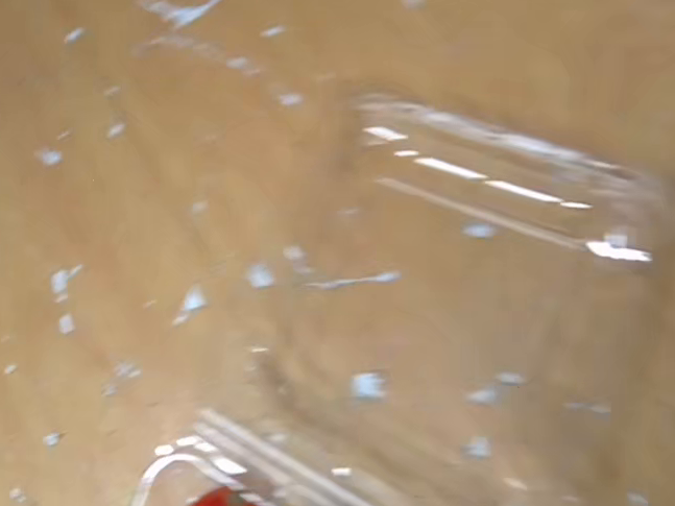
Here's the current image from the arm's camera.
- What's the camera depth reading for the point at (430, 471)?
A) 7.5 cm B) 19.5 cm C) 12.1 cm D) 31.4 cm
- B
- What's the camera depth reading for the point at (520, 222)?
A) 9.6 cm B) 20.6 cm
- B
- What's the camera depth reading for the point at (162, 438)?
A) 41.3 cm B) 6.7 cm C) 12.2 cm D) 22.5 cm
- D
